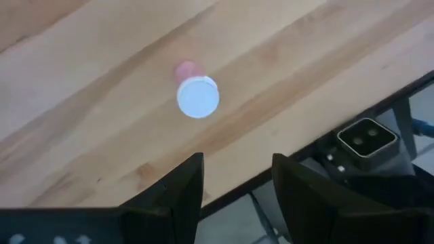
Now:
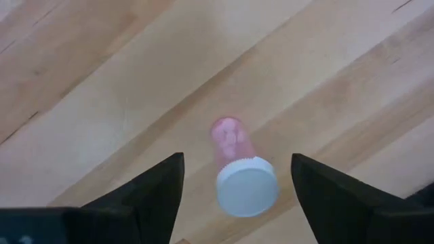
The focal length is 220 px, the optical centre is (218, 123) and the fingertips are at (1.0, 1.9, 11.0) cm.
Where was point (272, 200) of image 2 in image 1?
[215, 106]
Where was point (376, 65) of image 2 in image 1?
[298, 34]
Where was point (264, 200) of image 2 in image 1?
[211, 104]
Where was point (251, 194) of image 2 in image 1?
[201, 99]
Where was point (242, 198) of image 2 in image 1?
[195, 102]
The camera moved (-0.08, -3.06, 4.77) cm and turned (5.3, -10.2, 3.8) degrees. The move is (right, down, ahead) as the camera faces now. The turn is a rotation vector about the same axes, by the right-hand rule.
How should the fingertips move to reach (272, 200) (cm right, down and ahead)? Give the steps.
Match in image 1: (215, 106)
Lens distortion: small
Without the rotation = (215, 106) rotated by (-5.3, 10.2, -3.8) degrees = (254, 125)
Shift in y = 125 - 200 = -75 px
Pixels from centre = 125 - 123 = 2 px
Depth = (focal length * move down - pixels from centre * move ahead) / shift = (220 * (-3.06) - 2 * 4.77) / (-75) = (-673.2 - 9.54) / (-75) = -682.74 / (-75) = 9.1 cm
Right of the camera = (x - centre x) * depth / focal length = (272 - 218) * 9.1 / 220 = 2.2 cm
Down from the camera = (y - centre y) * depth / focal length = (200 - 123) * 9.1 / 220 = 3.2 cm
From the fingertips = (right, down, depth) - fingertips = (2.2, 3.2, 9.1) - (1.0, 1.9, 11.0) = (1.2, 1.3, -1.9) cm
Is that point where the fingertips would close? yes
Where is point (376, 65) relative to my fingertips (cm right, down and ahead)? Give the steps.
Match in image 1: (298, 34)
Lens distortion: small
Without the rotation = (298, 34) rotated by (-5.3, 10.2, -3.8) degrees = (336, 44)
Shift in x = 336 - 376 = -40 px
Pixels from centre = 336 - 218 = 118 px
Depth = (focal length * move right - pixels from centre * move ahead) / shift = (220 * (-0.08) - 118 * 4.77) / (-40) = (-17.6 - 562.86) / (-40) = -580.46 / (-40) = 14.5 cm
Right of the camera = (x - centre x) * depth / focal length = (376 - 218) * 14.5 / 220 = 10.4 cm
Down from the camera = (y - centre y) * depth / focal length = (65 - 123) * 14.5 / 220 = -3.8 cm
From the fingertips = (right, down, depth) - fingertips = (10.4, -3.8, 14.5) - (1.0, 1.9, 11.0) = (9.4, -5.7, 3.5) cm
Is that point where the fingertips would close? no
